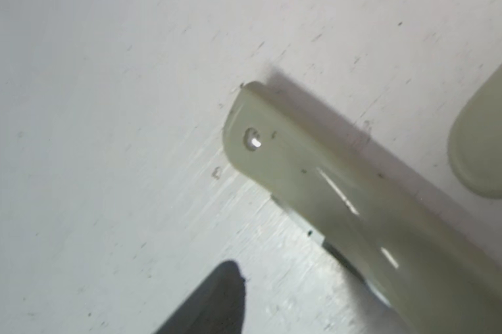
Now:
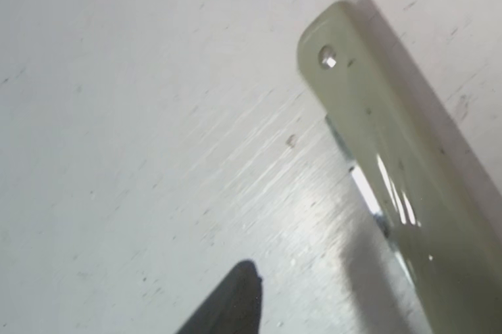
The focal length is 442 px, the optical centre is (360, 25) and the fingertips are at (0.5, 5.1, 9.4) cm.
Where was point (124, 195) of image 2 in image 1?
[67, 235]
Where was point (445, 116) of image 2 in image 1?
[365, 138]
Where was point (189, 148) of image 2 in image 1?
[125, 185]
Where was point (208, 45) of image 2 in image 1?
[137, 85]
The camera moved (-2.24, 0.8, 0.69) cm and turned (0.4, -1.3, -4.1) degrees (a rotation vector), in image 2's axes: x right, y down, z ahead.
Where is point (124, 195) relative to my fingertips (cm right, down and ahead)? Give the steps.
Match in image 1: (67, 235)
Lens distortion: small
With the camera's turn undone = (67, 235) rotated by (-0.4, 1.3, 4.1) degrees = (66, 215)
Parallax in x = 66 − 124 = -58 px
Pixels from centre = 66 − 360 = -294 px
Depth = (focal length × move right − pixels from centre × move ahead) / parallax = (442 × (-2.24) − (-294) × 0.69) / (-58) = (-990.08 − (-202.86)) / (-58) = -787.22 / (-58) = 13.6 cm
Right of the camera ≈ -7.3 cm
Down from the camera ≈ 4.9 cm
From the fingertips = (right, down, depth) − fingertips = (-7.3, 4.9, 13.6) − (0.5, 5.1, 9.4) = (-7.8, -0.2, 4.2) cm
Between the fingers? no
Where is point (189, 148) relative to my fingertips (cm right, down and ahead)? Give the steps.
Match in image 1: (125, 185)
Lens distortion: small
With the camera's turn undone = (125, 185) rotated by (-0.4, 1.3, 4.1) degrees = (126, 170)
Parallax in x = 126 − 189 = -63 px
Pixels from centre = 126 − 360 = -234 px
Depth = (focal length × move right − pixels from centre × move ahead) / parallax = (442 × (-2.24) − (-234) × 0.69) / (-63) = (-990.08 − (-161.46)) / (-63) = -828.62 / (-63) = 13.2 cm
Right of the camera ≈ -5.1 cm
Down from the camera ≈ 3.4 cm
From the fingertips = (right, down, depth) − fingertips = (-5.1, 3.4, 13.2) − (0.5, 5.1, 9.4) = (-5.6, -1.7, 3.8) cm
Between the fingers? no
